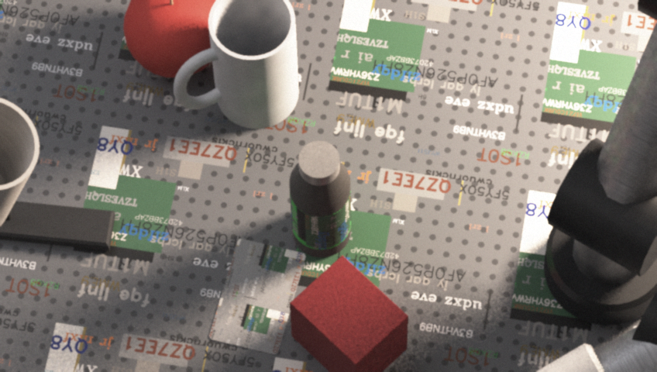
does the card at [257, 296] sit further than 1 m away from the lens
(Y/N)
Y
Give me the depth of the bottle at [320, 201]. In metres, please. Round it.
About 1.9 m
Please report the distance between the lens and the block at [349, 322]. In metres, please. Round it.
About 1.9 m
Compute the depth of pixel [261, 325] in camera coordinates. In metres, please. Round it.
About 2.0 m
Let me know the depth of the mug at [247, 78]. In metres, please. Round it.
About 2.0 m
